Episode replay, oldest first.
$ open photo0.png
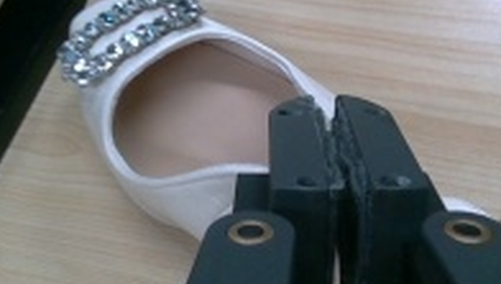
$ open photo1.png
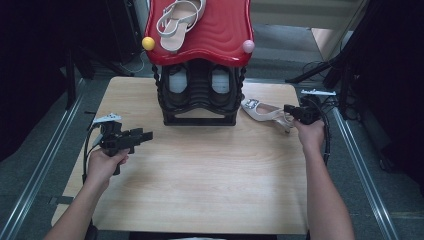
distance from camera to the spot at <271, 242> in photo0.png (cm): 7
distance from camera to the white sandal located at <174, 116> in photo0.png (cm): 23
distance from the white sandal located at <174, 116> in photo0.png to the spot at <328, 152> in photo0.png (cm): 13
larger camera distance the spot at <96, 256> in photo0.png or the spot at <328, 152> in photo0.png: spot at <96, 256> in photo0.png
